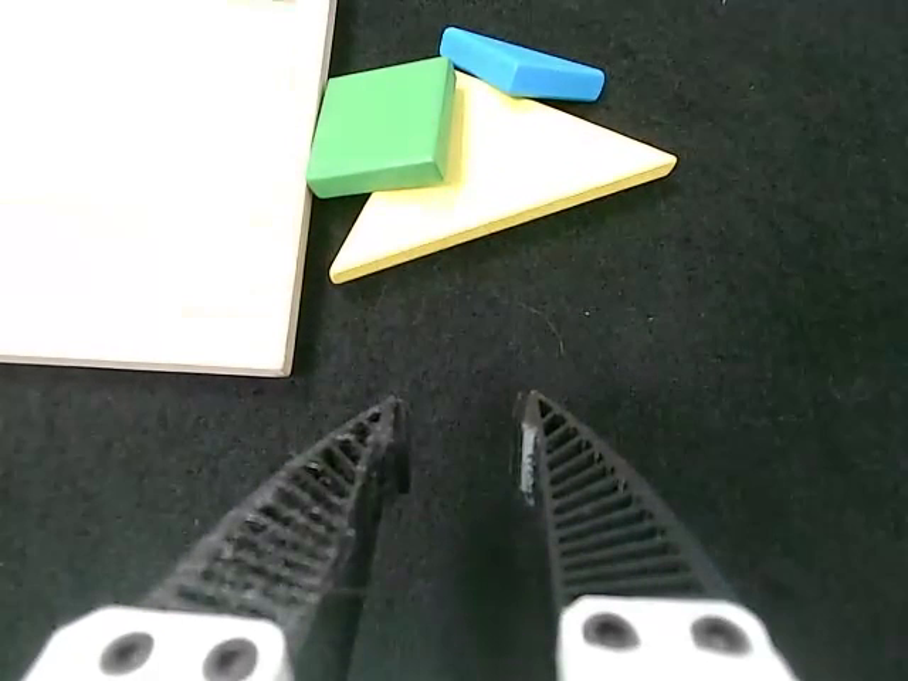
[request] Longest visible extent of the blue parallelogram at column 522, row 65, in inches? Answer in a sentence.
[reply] That's around 1.9 inches.
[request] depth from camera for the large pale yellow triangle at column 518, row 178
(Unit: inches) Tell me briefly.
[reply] 6.9 inches.
